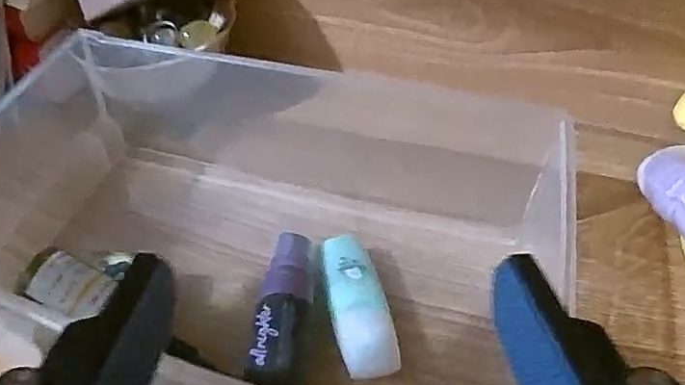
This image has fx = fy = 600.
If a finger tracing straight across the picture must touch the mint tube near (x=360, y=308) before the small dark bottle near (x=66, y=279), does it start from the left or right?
right

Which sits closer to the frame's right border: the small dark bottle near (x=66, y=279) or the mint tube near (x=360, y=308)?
the mint tube

